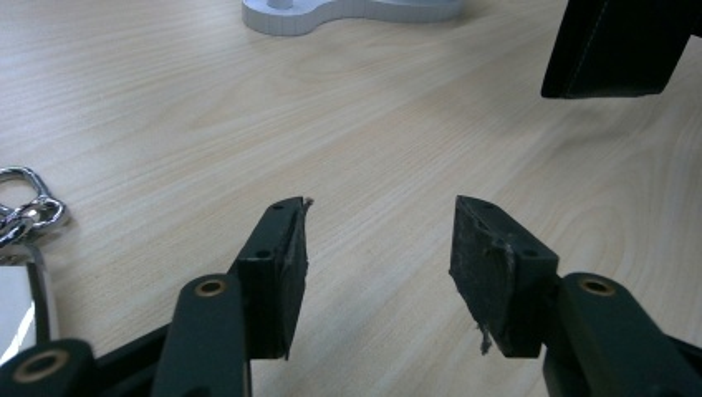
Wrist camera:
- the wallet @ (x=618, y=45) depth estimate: 178 mm.
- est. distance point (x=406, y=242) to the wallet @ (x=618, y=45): 147 mm.
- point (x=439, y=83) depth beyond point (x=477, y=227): 170 mm.
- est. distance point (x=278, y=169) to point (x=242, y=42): 138 mm.
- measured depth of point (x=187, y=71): 225 mm.
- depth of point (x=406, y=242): 156 mm.
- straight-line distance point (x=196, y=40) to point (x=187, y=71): 44 mm.
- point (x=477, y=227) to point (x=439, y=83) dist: 195 mm.
